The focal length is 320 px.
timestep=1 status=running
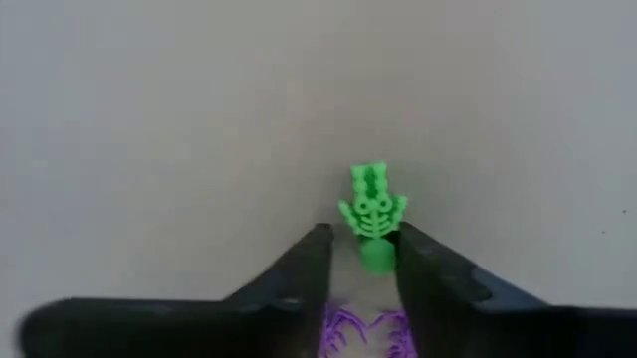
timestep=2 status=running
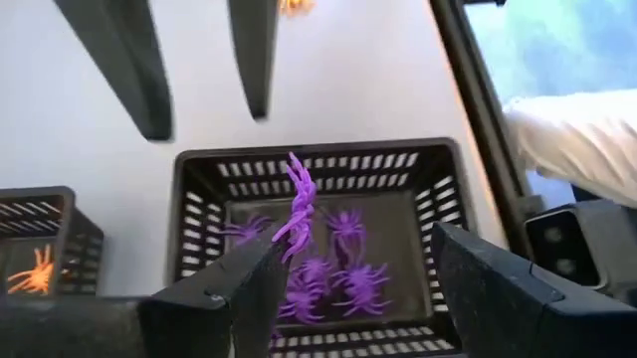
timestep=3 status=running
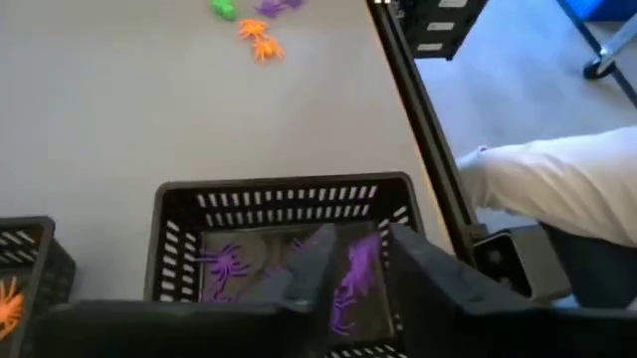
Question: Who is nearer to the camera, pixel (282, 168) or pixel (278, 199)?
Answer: Pixel (278, 199).

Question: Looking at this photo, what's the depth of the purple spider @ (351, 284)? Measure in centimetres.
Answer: 23.2cm.

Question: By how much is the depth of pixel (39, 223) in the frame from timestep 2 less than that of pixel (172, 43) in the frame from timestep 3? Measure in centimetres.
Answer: 12.4cm.

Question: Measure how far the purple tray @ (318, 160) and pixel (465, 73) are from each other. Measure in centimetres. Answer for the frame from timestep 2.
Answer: 16.9cm.

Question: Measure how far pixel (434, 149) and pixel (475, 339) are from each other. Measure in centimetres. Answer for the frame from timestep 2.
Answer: 12.8cm.

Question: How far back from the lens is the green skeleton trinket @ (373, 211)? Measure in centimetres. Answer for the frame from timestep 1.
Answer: 9.8cm.

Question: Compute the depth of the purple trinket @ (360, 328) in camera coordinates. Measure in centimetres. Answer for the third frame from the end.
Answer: 11.9cm.

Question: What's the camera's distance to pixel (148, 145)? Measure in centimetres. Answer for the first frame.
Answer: 11.6cm.

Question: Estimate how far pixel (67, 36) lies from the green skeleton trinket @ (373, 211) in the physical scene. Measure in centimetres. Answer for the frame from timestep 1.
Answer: 12.4cm.

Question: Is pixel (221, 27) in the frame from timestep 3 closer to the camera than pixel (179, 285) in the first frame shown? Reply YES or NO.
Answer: NO.

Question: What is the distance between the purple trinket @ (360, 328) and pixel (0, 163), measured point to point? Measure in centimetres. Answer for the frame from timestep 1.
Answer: 14.9cm.

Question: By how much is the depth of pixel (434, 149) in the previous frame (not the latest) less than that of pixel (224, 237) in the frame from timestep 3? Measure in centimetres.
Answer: 4.6cm.

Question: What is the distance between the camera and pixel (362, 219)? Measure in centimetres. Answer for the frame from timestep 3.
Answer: 25.0cm.

